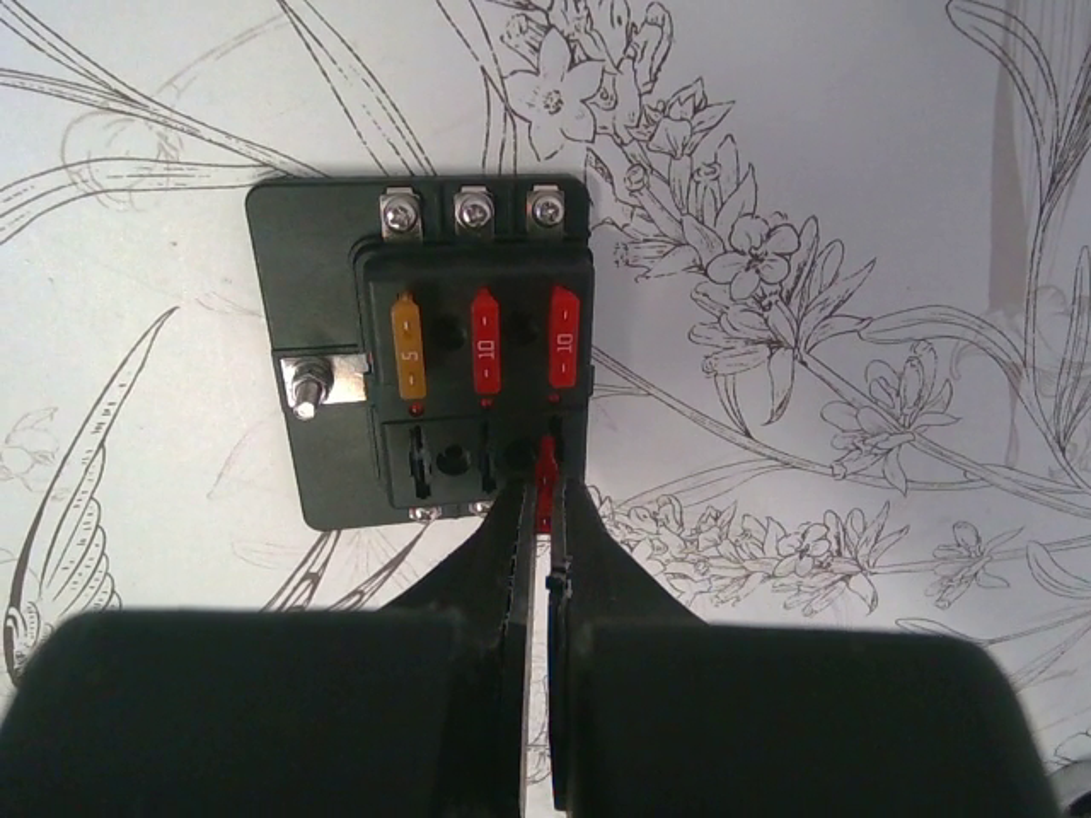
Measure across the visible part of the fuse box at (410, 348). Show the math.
Real size ≈ 7.0 cm
Edges: (274, 356), (590, 339)
Size in the image = √((590 − 274)² + (356 − 339)²) = 316 px
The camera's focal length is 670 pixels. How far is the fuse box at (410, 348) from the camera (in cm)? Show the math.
Distance = focal length × real size / size in the image = 670 × 7.0 / 316 = 14.8 cm
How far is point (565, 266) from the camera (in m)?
0.135
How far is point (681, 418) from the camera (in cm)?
18.2
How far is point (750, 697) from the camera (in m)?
0.032
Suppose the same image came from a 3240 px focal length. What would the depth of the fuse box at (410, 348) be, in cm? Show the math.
Distance = focal length × real size / size in the image = 3240 × 7.0 / 316 = 71.8 cm
